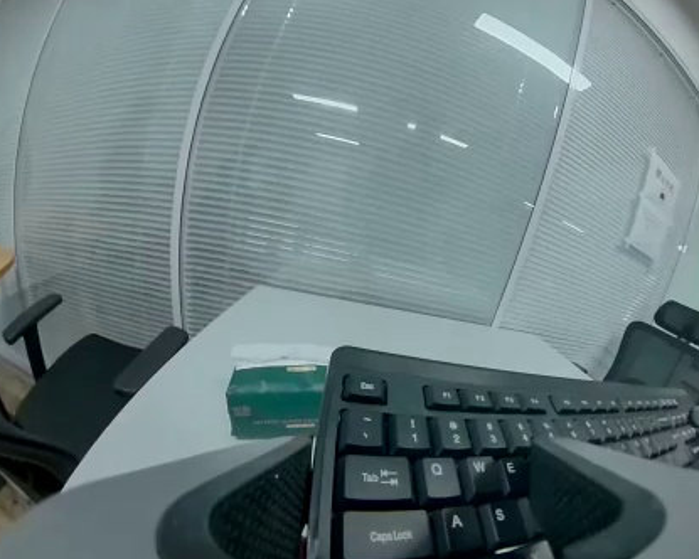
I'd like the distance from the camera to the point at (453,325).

roughly 0.725 m

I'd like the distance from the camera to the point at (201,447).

roughly 0.236 m

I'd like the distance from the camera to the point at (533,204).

roughly 0.681 m

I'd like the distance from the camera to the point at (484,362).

roughly 0.510 m

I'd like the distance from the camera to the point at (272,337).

roughly 0.494 m

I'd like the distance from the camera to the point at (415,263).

roughly 0.758 m

